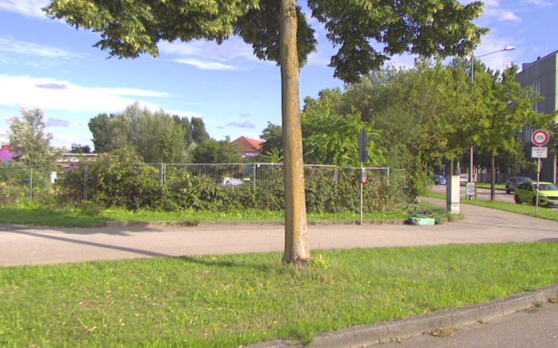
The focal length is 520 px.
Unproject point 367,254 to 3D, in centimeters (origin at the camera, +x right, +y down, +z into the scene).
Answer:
(167, 147, 994)

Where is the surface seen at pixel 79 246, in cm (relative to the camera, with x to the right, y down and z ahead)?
(-376, 130, 966)

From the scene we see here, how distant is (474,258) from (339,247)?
99.8 inches

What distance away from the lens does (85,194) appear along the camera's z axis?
67.2 feet

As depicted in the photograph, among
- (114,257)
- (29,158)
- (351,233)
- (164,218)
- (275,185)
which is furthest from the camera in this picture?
(29,158)

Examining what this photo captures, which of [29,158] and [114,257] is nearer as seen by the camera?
[114,257]

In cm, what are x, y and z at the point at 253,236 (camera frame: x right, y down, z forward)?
(-57, 136, 1176)

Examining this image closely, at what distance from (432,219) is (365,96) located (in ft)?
45.6

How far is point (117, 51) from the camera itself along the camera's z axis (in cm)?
626

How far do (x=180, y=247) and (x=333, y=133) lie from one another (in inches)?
552

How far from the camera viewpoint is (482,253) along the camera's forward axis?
10366 mm

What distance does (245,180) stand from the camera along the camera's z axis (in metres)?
21.6

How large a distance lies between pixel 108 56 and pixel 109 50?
0.17 meters

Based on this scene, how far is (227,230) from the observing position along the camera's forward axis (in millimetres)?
12539

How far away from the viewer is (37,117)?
236ft

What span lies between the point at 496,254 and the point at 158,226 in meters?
7.83

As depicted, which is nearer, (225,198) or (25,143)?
(225,198)

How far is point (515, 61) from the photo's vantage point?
30.2 m

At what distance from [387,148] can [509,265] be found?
14.6m

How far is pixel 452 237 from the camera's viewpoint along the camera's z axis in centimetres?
1301

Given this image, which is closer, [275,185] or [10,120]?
[275,185]

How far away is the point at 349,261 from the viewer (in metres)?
8.66

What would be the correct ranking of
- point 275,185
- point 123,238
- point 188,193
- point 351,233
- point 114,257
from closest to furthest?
point 114,257
point 123,238
point 351,233
point 188,193
point 275,185
